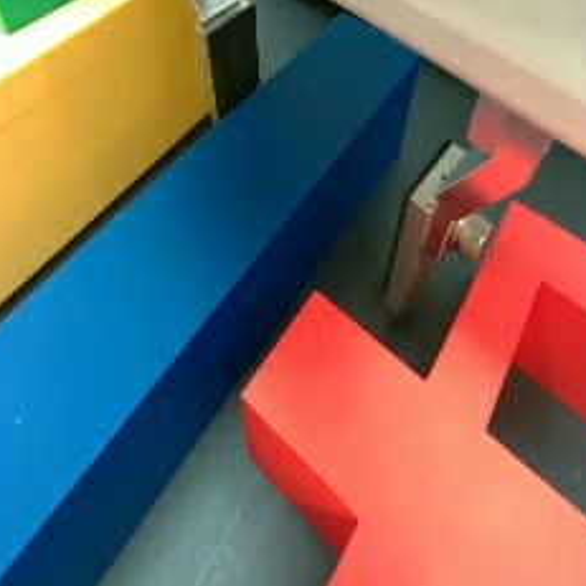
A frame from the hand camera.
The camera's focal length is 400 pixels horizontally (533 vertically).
- camera-to-surface at (72, 29) distance: 11.9 centimeters
- the surface at (440, 343) depth: 13.6 centimeters
- the surface at (498, 450) to the surface at (72, 29) dist: 14.6 centimeters
- the surface at (442, 46) depth (from camera): 6.4 centimeters
- real distance the surface at (440, 343) to the surface at (219, 397): 7.5 centimeters
